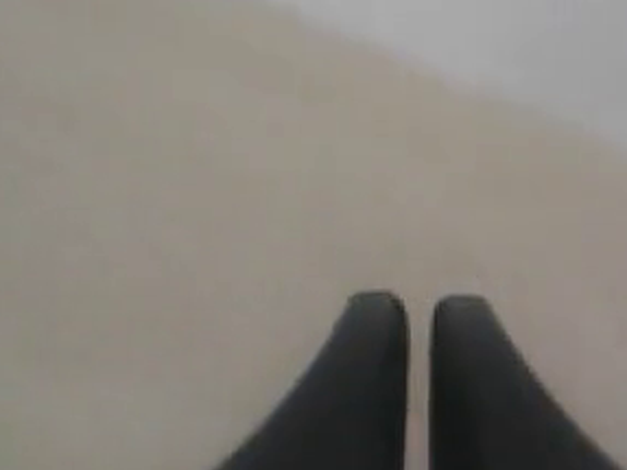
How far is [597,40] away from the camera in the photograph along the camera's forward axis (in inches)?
26.66

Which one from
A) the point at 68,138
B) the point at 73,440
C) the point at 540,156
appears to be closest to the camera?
the point at 73,440

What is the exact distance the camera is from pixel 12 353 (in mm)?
397

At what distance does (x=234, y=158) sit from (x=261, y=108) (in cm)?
5.1

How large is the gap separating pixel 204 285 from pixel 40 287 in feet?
0.219

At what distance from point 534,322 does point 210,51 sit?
0.746 ft

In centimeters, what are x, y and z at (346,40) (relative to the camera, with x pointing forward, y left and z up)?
(66.4, -2.0, 12.1)

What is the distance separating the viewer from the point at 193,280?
45.7 centimetres

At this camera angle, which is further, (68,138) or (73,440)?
(68,138)

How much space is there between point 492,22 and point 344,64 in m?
0.108

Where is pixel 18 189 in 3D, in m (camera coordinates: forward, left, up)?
(0.458, 0.119, 0.020)

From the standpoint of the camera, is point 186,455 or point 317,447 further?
point 186,455

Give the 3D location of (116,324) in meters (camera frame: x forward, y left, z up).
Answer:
(0.425, 0.073, -0.033)

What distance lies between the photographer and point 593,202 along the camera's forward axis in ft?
2.107

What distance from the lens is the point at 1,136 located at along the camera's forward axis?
47.6cm

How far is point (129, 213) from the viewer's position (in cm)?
47.3

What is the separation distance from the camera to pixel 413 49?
0.689 meters

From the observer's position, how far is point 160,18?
0.594 meters

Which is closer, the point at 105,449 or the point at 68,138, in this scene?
the point at 105,449

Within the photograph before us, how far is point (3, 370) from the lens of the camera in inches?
15.38

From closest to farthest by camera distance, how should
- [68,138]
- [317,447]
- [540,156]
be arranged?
[317,447] < [68,138] < [540,156]

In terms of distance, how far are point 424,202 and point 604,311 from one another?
11.0 cm

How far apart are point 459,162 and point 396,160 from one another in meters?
0.047
